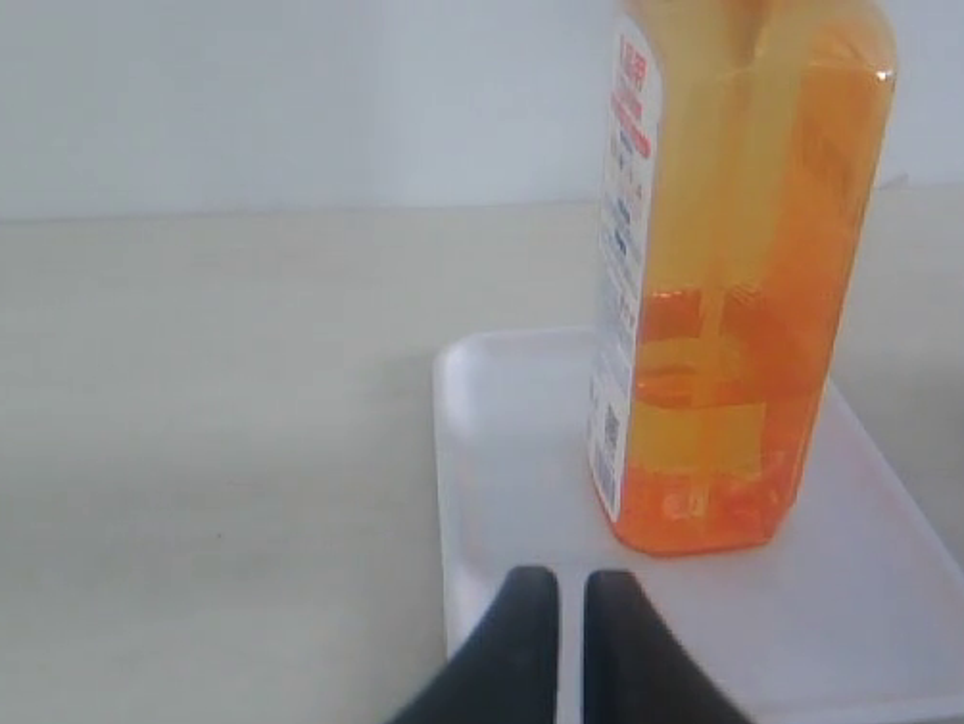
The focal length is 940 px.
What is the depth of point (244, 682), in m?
0.330
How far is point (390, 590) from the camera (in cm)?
36.7
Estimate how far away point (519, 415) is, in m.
0.459
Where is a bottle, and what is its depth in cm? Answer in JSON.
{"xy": [734, 289], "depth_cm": 30.9}
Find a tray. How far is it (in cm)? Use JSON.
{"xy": [878, 615], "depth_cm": 35.7}
